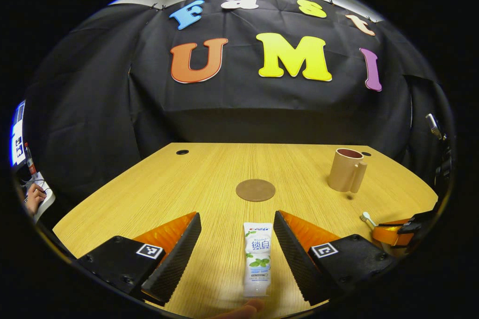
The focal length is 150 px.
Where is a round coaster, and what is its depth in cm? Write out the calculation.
Location: (254, 190)
Edge pixels: (235, 190), (275, 190)
Apparent size = 275 - 235 = 40 px
Real size ≈ 8.4 cm
Depth = focal length * real size / apparent size = 150 * 8.4 / 40 = 31.5 cm
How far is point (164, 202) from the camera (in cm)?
26.1
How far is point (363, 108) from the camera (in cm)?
51.1
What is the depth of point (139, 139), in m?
0.64
